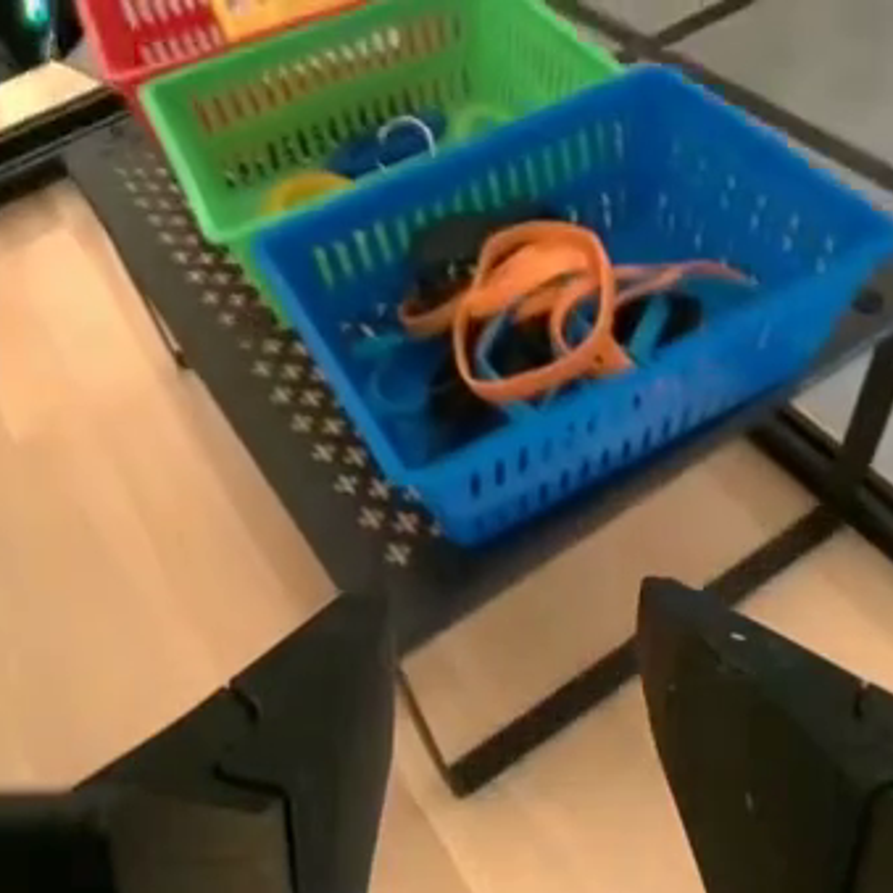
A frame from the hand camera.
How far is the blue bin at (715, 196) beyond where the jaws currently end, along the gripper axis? 0.196 m
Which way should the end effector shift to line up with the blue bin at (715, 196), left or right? Right
